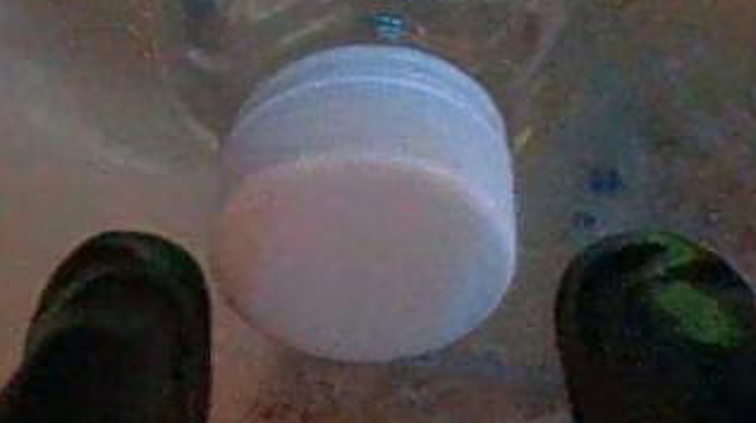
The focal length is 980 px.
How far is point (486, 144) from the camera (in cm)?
8.7
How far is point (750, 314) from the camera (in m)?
0.079
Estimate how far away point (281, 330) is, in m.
0.101
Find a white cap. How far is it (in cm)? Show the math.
Pixel: (367, 233)
Edge pixels: (221, 203), (513, 203)
Size in pixels = 513 - 221 = 292 px
Actual size ≈ 2.6 cm
Distance from the camera = focal length · actual size / size in pixels = 980 · 2.6 / 292 = 8.7 cm
